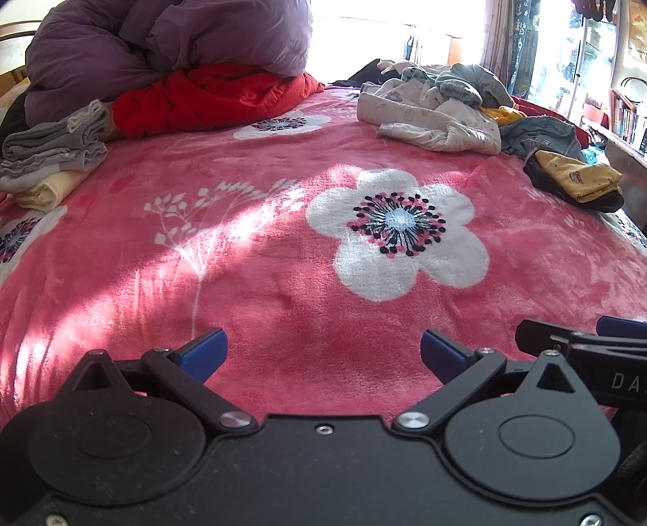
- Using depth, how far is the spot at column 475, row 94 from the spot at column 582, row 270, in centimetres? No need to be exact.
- 49cm
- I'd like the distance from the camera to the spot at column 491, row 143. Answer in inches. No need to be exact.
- 20in
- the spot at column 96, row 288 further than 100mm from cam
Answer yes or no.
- yes
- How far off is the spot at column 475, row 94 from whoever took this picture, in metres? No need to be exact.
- 0.57m
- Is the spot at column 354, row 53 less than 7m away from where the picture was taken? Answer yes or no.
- yes
